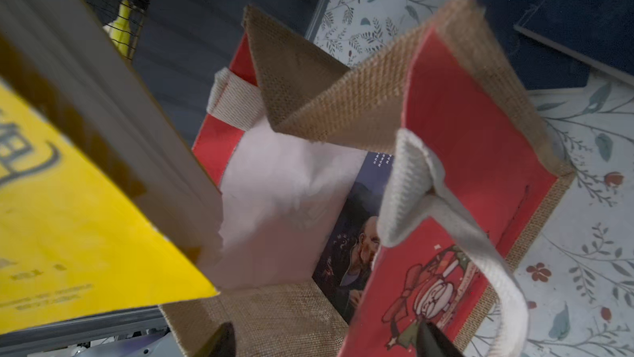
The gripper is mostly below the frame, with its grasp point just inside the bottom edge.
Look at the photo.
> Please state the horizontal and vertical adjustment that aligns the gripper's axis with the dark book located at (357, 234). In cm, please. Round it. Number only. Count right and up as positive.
[3, -9]
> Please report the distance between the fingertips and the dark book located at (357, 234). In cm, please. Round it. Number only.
20
